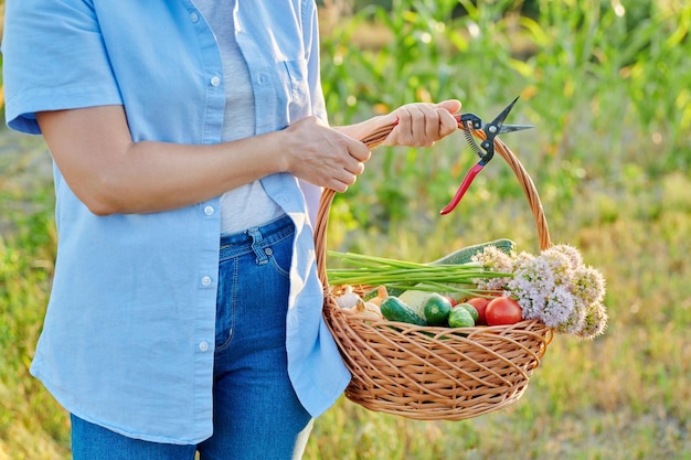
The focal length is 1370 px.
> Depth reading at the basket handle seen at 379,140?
2.16 metres
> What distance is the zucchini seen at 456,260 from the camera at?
2.47 metres
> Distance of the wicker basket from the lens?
2.10 metres
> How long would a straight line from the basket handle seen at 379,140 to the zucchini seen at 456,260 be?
0.39 metres
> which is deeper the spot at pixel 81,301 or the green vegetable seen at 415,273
the green vegetable seen at 415,273
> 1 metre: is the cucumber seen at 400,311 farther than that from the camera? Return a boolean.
true
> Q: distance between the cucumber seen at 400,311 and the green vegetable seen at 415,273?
0.18 metres
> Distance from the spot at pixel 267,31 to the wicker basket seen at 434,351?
0.55 metres
